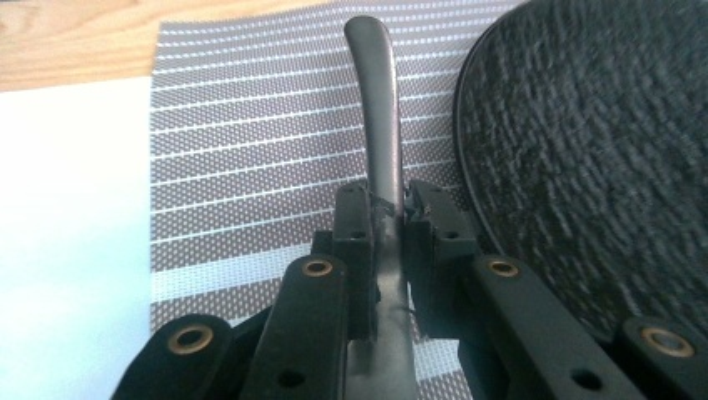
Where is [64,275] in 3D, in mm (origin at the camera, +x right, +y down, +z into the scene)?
(-105, 27, 130)

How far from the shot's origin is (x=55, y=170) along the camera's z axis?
5.83 inches

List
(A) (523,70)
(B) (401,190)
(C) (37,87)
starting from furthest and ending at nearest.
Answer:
(C) (37,87) → (A) (523,70) → (B) (401,190)

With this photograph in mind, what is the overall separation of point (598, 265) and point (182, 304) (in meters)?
0.151

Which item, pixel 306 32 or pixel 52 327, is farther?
pixel 306 32

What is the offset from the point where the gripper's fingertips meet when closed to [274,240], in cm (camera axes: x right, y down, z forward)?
(-4.0, 0.8, 2.7)

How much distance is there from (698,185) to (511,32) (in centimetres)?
10.4

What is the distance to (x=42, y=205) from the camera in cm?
14.1

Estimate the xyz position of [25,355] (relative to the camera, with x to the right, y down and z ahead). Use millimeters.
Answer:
(-108, 51, 118)

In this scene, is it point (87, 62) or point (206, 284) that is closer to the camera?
point (206, 284)

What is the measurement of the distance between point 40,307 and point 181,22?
6.31 inches

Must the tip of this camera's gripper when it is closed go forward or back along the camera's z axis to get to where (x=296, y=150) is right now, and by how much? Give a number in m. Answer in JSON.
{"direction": "forward", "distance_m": 0.046}

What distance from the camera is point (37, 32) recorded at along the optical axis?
0.208 meters

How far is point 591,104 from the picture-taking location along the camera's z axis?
0.167m

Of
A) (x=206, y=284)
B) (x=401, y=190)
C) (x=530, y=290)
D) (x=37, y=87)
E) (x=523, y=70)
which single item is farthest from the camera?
(x=37, y=87)

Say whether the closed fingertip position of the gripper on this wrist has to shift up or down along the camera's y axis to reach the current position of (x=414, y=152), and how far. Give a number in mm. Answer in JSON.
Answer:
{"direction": "up", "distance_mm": 29}

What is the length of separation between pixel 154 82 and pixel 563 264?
0.192m

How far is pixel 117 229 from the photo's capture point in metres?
0.139

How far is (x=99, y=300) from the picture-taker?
0.127 metres

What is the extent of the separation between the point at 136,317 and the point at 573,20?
23.4 centimetres

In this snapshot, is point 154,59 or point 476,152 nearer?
point 476,152

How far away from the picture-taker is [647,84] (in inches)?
6.86

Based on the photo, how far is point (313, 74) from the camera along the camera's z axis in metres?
0.180

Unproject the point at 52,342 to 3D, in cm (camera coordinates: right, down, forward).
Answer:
(-10.1, 4.7, 12.0)

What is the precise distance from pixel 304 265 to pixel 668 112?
0.192 metres

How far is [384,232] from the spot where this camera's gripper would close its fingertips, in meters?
0.016

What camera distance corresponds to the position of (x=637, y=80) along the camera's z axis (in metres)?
0.175
